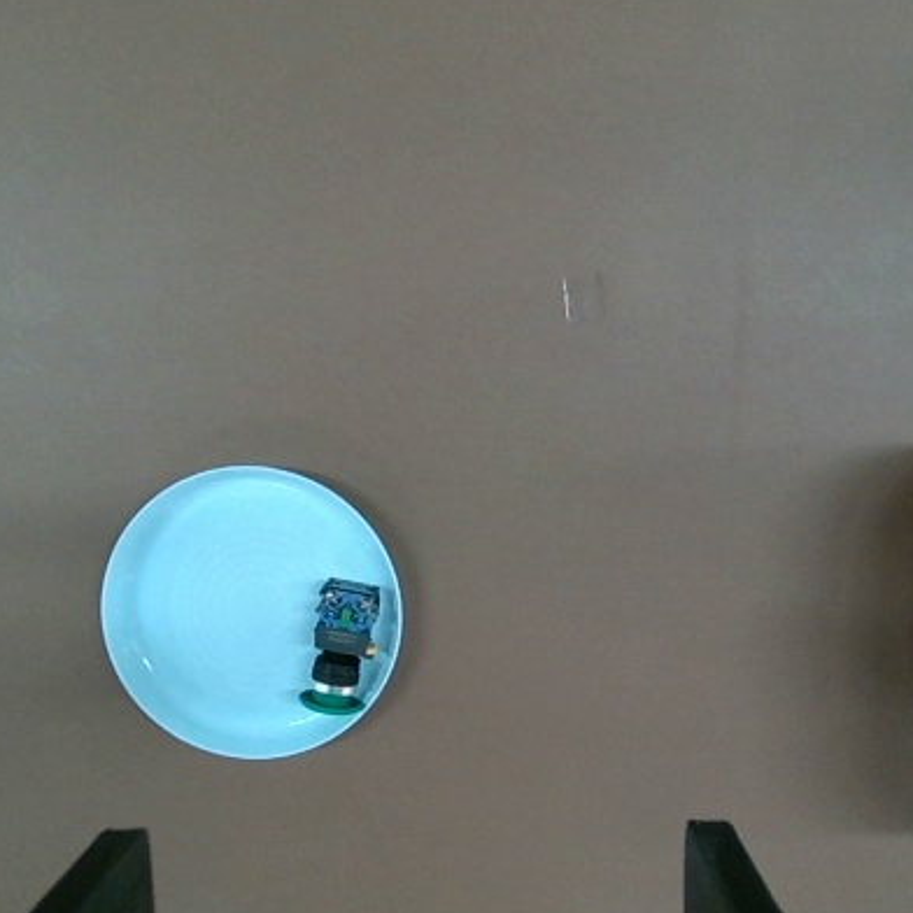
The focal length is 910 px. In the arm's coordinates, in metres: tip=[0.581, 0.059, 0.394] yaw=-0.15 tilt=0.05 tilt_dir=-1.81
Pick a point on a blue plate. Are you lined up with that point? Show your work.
Blue plate: pixel (206, 632)
Where the gripper would land: (467, 510)
Error right in the image ≈ -0.166 m
Error up in the image ≈ -0.074 m
Image right, in the arm's axes = (cos(yaw), sin(yaw)) = (cos(-0.15), sin(-0.15)) = (0.989, -0.149)
Image up, in the arm's axes = (-sin(yaw), cos(yaw)) = (0.149, 0.989)
Move = error right · image right + error up · image up = -0.166 · (0.989, -0.149) + (-0.074) · (0.149, 0.989) = (-0.175, -0.048) m
Target = tip + move = (0.581, 0.059) + (-0.175, -0.048) = (0.406, 0.011) m
Distance to move = √((-0.175)² + (-0.048)²) = 0.181 m
Lined up (within 0.02 m)? 0.181 ≥ 0.02, so no
